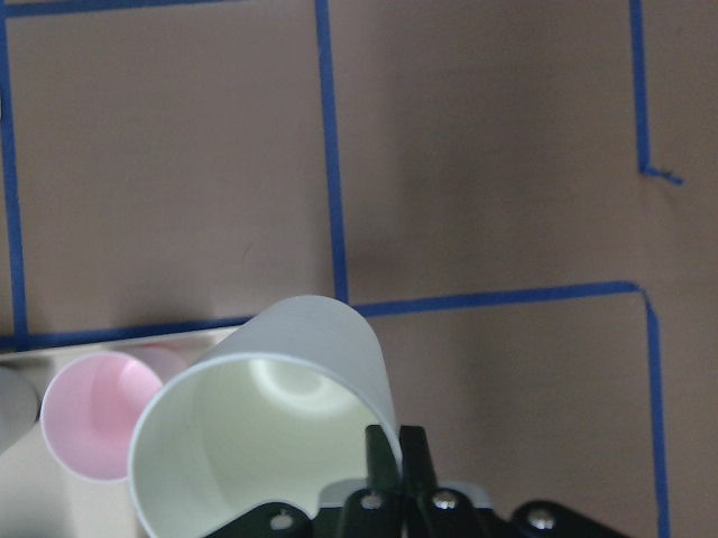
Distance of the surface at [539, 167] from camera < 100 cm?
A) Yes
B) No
A)
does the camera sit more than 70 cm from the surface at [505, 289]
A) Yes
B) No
B)
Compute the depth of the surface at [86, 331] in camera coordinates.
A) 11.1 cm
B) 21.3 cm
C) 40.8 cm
C)
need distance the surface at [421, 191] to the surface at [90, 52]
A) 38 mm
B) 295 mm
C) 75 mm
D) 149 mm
B)
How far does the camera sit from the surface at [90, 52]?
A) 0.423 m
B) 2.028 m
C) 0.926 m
A)
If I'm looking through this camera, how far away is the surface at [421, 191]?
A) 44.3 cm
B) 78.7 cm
A)
